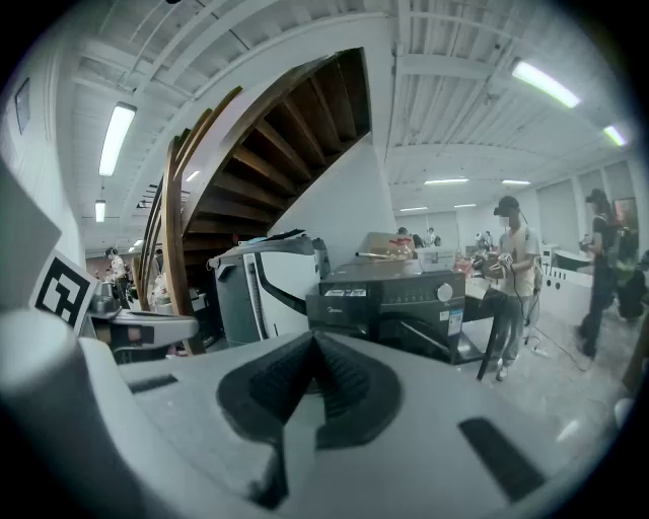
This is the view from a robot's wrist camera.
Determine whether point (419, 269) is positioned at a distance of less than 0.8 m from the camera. yes
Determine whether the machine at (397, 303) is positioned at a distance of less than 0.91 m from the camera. yes
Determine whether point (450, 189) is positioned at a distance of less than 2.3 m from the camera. no
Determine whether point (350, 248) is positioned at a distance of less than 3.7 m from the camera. yes
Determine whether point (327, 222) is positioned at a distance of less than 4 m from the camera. yes
